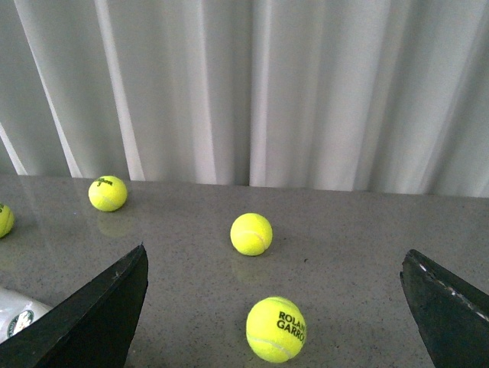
> What's the minimum gripper opening that fits around the plain yellow ball near x=250, y=233? (in centimetres)
6.8cm.
> If I'm looking through this camera, how far away is the plain yellow ball near x=250, y=233? (in centimetres)
46.4cm.
